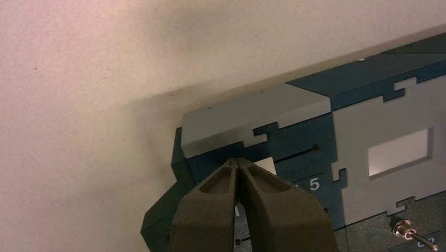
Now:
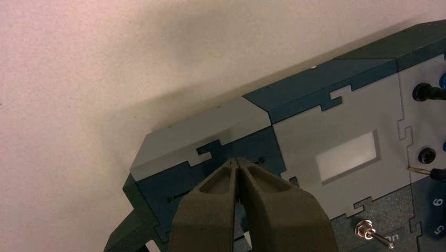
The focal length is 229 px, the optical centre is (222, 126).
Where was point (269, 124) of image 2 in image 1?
[329, 110]
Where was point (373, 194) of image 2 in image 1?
[417, 194]
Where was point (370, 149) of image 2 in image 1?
[422, 147]
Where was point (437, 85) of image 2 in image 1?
out of view
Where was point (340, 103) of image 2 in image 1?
[402, 95]
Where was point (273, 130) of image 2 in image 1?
[332, 117]
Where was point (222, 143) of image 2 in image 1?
[280, 126]
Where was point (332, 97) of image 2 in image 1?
[395, 88]
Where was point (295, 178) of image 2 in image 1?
[344, 170]
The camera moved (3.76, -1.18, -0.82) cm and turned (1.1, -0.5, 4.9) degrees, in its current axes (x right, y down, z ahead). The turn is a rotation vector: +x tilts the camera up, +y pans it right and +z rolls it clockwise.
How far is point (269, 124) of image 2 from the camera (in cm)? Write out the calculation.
Match in image 1: (329, 110)
Lens distortion: small
Corrected for the turn = (329, 110) rotated by (-1.1, 0.5, -4.9) degrees = (330, 105)
Disparity in x = 330 - 269 = 61 px
Pixels from centre = 330 - 222 = 108 px
Depth = (focal length * move right - pixels from centre * move ahead) / disparity = (229 * 3.76 - 108 * (-0.82)) / 61 = (861.04 - (-88.56)) / 61 = 949.6 / 61 = 15.6 cm
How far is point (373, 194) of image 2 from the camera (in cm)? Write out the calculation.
Match in image 1: (417, 194)
Lens distortion: small
Corrected for the turn = (417, 194) rotated by (-1.1, 0.5, -4.9) degrees = (427, 182)
Disparity in x = 427 - 373 = 54 px
Pixels from centre = 427 - 222 = 205 px
Depth = (focal length * move right - pixels from centre * move ahead) / disparity = (229 * 3.76 - 205 * (-0.82)) / 54 = (861.04 - (-168.1)) / 54 = 1029.14 / 54 = 19.1 cm
